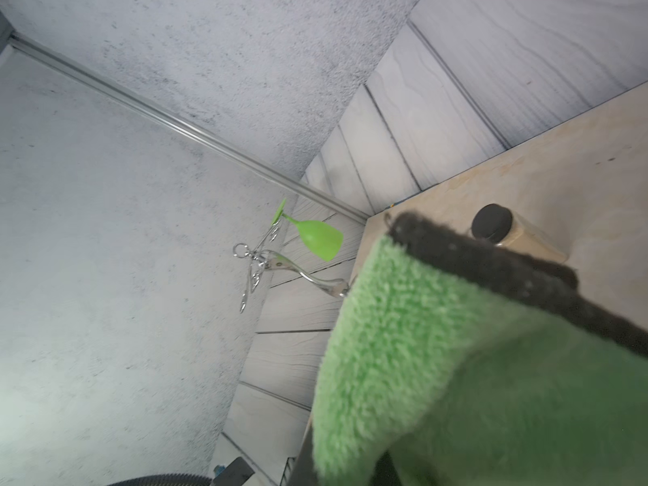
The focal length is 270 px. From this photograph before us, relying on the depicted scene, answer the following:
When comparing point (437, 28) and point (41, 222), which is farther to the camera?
point (41, 222)

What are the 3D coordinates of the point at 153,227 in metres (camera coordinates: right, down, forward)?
(-0.416, -0.034, 0.709)

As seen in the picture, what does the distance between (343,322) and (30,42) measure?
3.131 ft

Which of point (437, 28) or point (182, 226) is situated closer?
point (437, 28)

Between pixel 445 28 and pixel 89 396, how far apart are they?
0.913 m

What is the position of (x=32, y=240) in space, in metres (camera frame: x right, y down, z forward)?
(-0.609, -0.003, 0.625)

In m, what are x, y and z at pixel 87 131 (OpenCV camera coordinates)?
(-0.539, -0.237, 0.687)

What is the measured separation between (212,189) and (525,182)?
0.710 m

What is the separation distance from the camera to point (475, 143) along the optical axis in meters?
0.466

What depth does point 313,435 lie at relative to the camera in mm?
63

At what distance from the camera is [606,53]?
28.9 cm

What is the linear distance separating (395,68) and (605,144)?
0.281 meters

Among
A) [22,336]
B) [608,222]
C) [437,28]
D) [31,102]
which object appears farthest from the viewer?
[31,102]

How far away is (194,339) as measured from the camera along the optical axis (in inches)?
28.06

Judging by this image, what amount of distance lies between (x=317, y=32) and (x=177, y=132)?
18.84 inches

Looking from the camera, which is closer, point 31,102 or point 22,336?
point 22,336

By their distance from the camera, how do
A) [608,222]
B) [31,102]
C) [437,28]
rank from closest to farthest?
[608,222] → [437,28] → [31,102]

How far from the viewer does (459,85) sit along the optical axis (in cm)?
39.1

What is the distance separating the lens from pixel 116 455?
0.624m

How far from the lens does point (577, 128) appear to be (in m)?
0.334

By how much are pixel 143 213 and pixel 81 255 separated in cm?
14.8

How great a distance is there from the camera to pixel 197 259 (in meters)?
0.738

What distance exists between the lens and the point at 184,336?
2.315 ft
